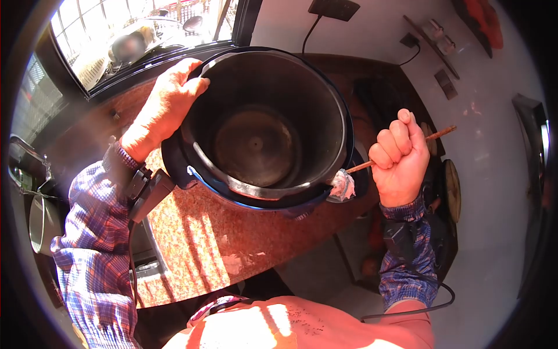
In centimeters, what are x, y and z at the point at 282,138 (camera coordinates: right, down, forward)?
(0.2, -6.2, 39.2)

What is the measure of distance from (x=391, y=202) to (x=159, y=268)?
52.4 cm

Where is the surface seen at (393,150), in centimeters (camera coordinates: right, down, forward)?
(14.2, -2.1, 19.4)

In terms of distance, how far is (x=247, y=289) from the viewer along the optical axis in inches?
23.28

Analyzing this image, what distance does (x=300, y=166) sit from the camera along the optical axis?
399 mm

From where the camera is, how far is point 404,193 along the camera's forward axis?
7.57 inches

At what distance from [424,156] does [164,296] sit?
619 mm

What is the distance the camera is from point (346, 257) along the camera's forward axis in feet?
4.230

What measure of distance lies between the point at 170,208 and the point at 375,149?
0.444 m

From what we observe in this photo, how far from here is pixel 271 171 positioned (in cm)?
36.4

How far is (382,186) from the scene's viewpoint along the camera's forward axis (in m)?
0.214

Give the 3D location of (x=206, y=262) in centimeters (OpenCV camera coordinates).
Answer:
(-18.2, 23.2, 36.3)

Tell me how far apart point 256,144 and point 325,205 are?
26.7 centimetres

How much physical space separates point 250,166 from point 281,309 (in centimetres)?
27.6

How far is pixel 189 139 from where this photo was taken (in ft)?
0.614

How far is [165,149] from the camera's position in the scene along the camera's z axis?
0.626 feet

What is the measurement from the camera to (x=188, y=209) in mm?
386
